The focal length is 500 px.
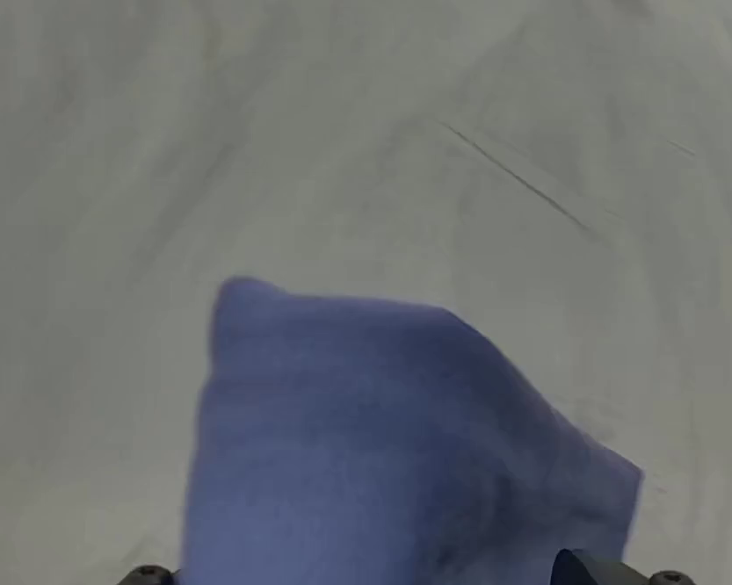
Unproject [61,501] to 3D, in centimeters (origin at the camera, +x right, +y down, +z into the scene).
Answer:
(-12.5, 8.0, 16.6)

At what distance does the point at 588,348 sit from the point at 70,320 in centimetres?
25.6

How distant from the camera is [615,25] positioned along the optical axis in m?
0.404

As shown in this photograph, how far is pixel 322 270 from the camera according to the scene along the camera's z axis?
0.233 meters

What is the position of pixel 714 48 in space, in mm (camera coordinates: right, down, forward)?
(401, -303, 453)

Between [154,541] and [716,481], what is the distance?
0.291 metres

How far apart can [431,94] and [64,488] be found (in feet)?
0.966

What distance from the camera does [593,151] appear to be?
0.312m

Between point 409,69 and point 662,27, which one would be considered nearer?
point 409,69

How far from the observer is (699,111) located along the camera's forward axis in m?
0.374

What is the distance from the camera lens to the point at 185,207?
0.234 meters

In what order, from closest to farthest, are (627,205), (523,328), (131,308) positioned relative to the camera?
1. (131,308)
2. (523,328)
3. (627,205)

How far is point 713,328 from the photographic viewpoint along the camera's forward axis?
269 mm

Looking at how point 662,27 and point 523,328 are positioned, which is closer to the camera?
point 523,328

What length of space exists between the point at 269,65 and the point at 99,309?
0.591 feet

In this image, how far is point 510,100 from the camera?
317 mm

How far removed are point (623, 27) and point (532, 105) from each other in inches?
8.30

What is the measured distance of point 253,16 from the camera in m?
0.312

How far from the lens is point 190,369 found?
0.201 metres

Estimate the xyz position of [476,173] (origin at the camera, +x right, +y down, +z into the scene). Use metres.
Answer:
(0.063, -0.070, 0.282)

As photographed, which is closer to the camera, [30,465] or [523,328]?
[30,465]

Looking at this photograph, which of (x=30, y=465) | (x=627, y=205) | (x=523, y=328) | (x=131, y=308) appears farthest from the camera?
(x=627, y=205)

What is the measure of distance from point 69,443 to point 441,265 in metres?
0.192
